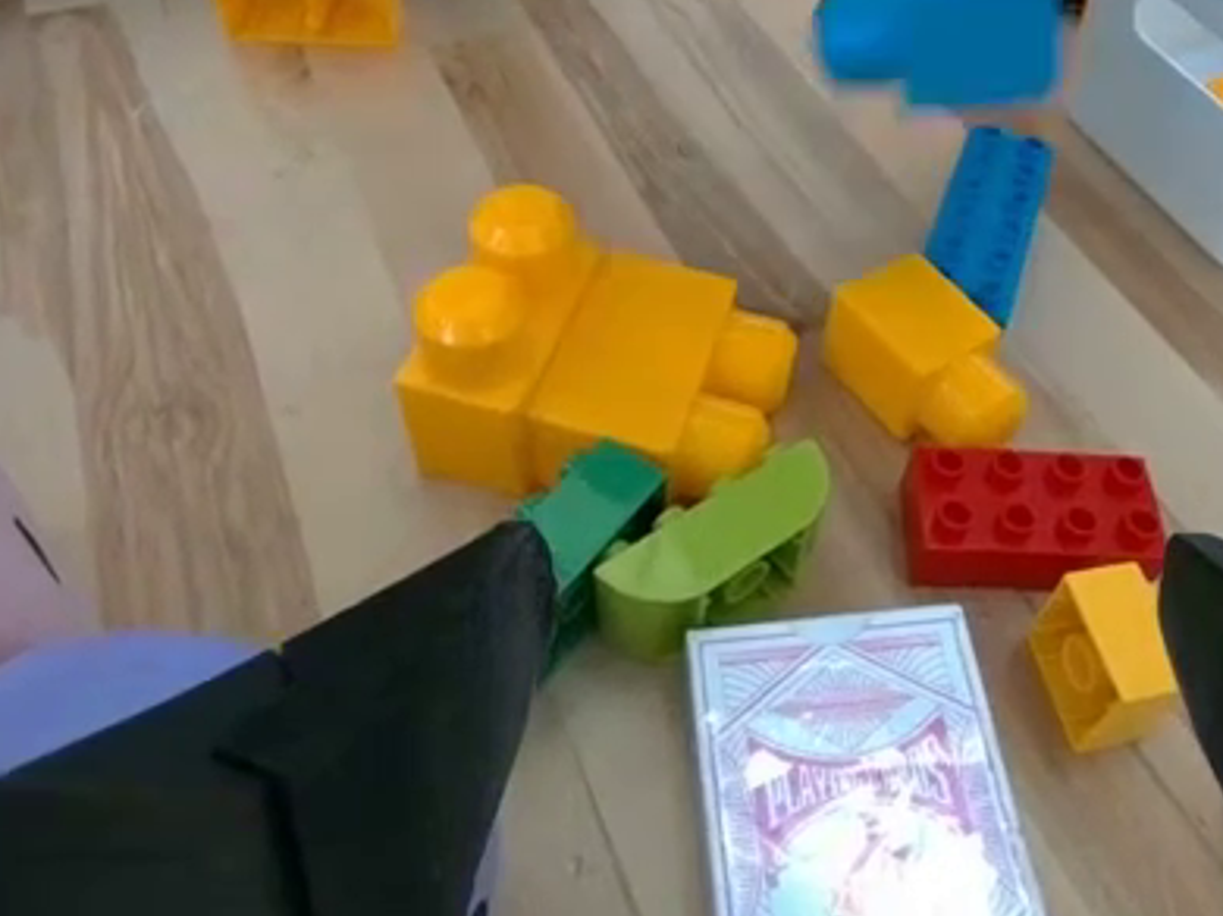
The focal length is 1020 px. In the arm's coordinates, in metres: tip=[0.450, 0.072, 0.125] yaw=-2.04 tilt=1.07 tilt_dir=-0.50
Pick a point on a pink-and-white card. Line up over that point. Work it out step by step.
Pink-and-white card: at (857, 773)
Spot straight below the gripper: (775, 889)
Error right in the picture ≈ 0.017 m
Error up in the picture ≈ 0.023 m
Picture right, in the arm's axes = (cos(yaw), sin(yaw)) = (cos(-2.04), sin(-2.04)) = (-0.452, -0.892)
Picture up, in the arm's axes = (-sin(yaw), cos(yaw)) = (0.892, -0.452)
Move = error right × picture right + error up × picture up = 0.017 × (-0.452, -0.892) + 0.023 × (0.892, -0.452) = (0.013, -0.026) m
Goal = tip + move = (0.450, 0.072) + (0.013, -0.026) = (0.463, 0.046) m
Length of the move = √(0.013² + (-0.026)²) = 0.029 m
Lined up before moving (within 0.02 m)? 0.029 ≥ 0.02, so no
